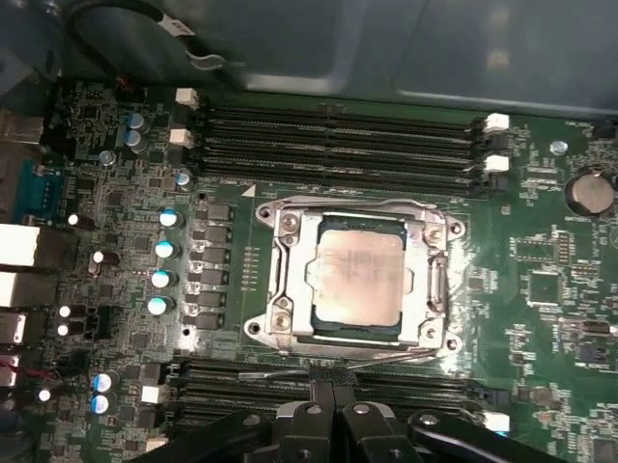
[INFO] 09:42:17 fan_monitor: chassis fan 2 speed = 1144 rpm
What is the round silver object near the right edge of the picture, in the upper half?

It is a coin cell battery.

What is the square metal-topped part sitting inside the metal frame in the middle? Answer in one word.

Processor

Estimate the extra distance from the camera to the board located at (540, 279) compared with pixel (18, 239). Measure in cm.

Around 3.1 cm deeper.

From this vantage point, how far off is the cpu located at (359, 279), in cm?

The camera is 18.0 cm from the cpu located at (359, 279).

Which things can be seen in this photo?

A green motherboard with a processor in its socket, memory slots, capacitors, a coin cell battery, ports, a cable and a dark gripper.

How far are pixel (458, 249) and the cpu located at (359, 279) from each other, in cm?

5.4 cm

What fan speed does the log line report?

1144 rpm

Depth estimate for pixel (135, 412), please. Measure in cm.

I'd say 17.9 cm.

